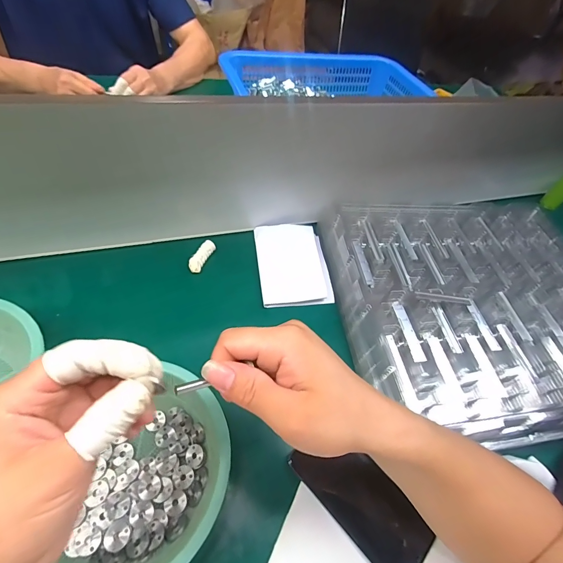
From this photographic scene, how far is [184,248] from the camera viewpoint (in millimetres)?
526

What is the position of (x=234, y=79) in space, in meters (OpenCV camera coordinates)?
(-0.096, -0.420, 0.664)

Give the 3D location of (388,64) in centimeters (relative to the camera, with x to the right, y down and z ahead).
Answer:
(26.8, -54.6, 79.1)

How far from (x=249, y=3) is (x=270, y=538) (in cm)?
248.8

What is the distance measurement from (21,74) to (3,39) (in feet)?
0.638

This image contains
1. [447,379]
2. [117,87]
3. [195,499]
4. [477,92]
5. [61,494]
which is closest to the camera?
[61,494]

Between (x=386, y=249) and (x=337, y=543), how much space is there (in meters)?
0.377

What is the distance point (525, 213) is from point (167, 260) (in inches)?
26.41

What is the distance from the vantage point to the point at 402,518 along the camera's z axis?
0.338m

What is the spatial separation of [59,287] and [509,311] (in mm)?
639

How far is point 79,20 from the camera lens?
79.1 cm

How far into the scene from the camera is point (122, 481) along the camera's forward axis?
339mm

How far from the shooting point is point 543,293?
49.8 cm

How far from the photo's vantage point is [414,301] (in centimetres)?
45.3

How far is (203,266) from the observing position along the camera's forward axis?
19.86 inches

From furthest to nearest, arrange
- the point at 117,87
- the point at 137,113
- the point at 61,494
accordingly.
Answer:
1. the point at 117,87
2. the point at 137,113
3. the point at 61,494

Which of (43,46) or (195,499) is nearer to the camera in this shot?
(195,499)

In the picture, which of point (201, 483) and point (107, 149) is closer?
point (201, 483)

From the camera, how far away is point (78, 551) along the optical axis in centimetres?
30.1

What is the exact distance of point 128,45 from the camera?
0.861 meters

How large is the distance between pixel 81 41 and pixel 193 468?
1013 mm

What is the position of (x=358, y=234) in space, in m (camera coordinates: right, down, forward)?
(0.126, -0.079, 0.529)

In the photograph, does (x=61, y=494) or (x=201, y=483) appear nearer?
(x=61, y=494)
